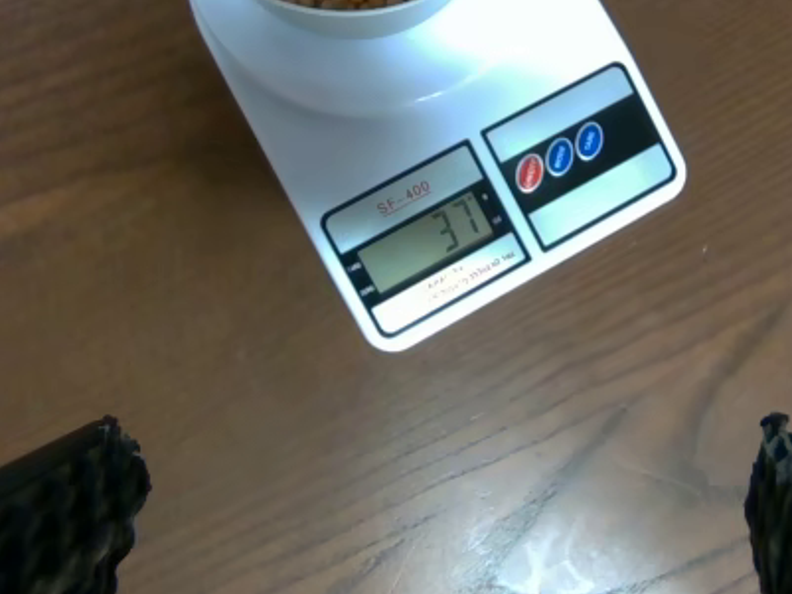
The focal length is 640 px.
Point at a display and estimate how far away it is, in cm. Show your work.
Position in the image: (453, 227)
Edges: (368, 271), (483, 213)
Span in the image = sqrt((483 - 368)^2 + (271 - 213)^2) = 129 px
True span: about 5.1 cm
Distance from the camera = focal length * true span / span in the image = 640 * 5.1 / 129 = 25.3 cm
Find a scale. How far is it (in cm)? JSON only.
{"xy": [467, 141], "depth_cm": 25.9}
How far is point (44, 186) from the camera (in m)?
0.263
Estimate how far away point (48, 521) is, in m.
0.076
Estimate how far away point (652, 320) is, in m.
0.278
